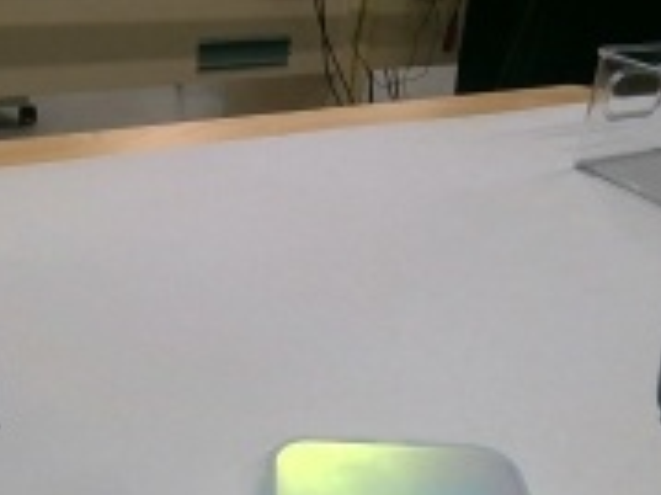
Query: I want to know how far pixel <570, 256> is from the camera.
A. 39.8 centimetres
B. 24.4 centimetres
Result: A. 39.8 centimetres
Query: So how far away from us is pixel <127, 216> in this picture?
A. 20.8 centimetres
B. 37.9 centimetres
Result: B. 37.9 centimetres
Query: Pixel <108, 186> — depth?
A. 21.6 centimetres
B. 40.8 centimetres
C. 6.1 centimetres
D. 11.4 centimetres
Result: B. 40.8 centimetres
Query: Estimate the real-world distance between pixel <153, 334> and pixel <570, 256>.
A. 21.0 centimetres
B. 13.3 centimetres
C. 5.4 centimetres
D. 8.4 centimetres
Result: A. 21.0 centimetres
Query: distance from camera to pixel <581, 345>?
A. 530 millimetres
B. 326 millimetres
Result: B. 326 millimetres
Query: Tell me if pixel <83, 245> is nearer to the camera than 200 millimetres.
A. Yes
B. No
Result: B. No
